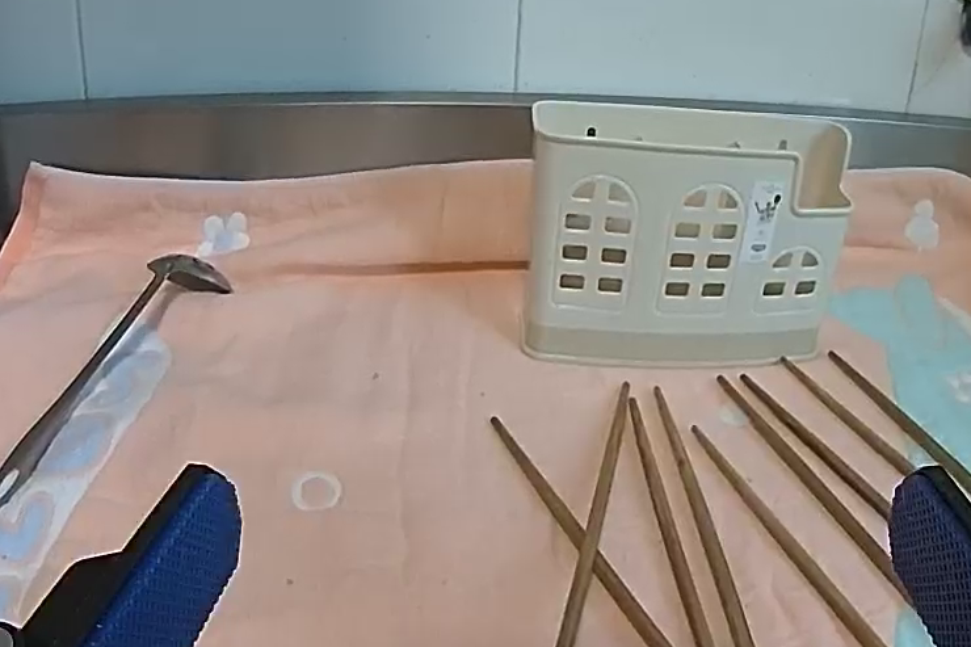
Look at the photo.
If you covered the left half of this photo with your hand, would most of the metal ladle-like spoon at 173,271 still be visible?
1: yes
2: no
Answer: 2
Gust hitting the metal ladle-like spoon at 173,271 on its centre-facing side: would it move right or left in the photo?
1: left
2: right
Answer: 1
